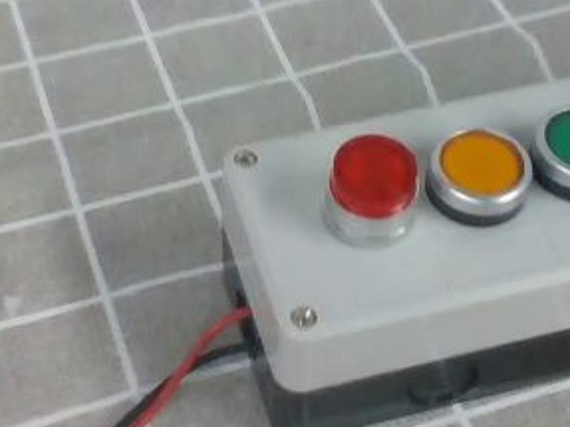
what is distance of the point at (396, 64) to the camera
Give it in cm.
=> About 48.9 cm
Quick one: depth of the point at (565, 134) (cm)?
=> About 36.3 cm
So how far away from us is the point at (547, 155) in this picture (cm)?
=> About 35.8 cm
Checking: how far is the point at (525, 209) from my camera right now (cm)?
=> About 35.9 cm
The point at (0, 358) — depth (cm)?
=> About 40.4 cm
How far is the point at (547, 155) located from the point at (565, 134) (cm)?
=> About 1.0 cm
